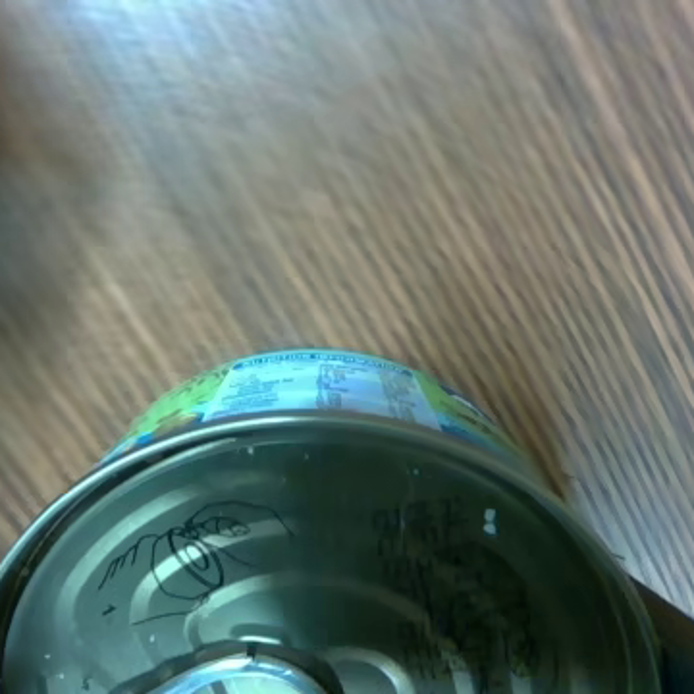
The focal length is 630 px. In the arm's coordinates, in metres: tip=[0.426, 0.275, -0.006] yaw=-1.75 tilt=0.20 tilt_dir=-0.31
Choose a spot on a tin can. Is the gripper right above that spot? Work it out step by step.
Tin can: pixel (311, 540)
Where the gripper would land: (306, 548)
Offset right in the picture ≈ 0.000 m
Offset up in the picture ≈ 0.020 m
Picture right, in the arm's axes = (cos(yaw), sin(yaw)) = (cos(-1.75), sin(-1.75)) = (-0.178, -0.984)
Picture up, in the arm's axes = (-sin(yaw), cos(yaw)) = (0.984, -0.178)
Move = offset right · picture right + offset up · picture up = 0.000 · (-0.178, -0.984) + 0.020 · (0.984, -0.178) = (0.020, -0.004) m
New position = tip + move = (0.426, 0.275) + (0.020, -0.004) = (0.446, 0.271) m
Length of the move = √(0.020² + (-0.004)²) = 0.02040 m
Lined up (within 0.02 m)? 0.02040 ≥ 0.02, so no
